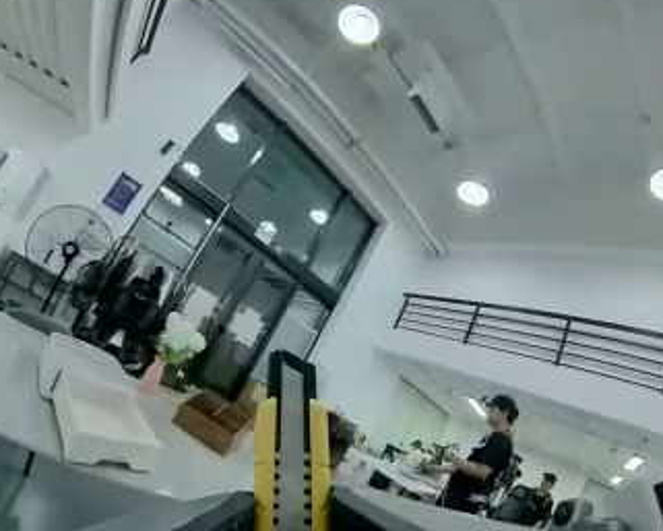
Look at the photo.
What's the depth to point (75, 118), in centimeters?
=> Close to 291.0 cm.
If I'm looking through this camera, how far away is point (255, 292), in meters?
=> Looks like 4.781 m.
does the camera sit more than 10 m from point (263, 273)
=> No
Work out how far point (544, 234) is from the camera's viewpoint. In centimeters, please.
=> 539.8 cm or so.
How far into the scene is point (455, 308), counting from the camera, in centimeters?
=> The depth is 565.9 cm.
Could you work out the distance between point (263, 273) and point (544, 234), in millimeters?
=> About 5024 mm.
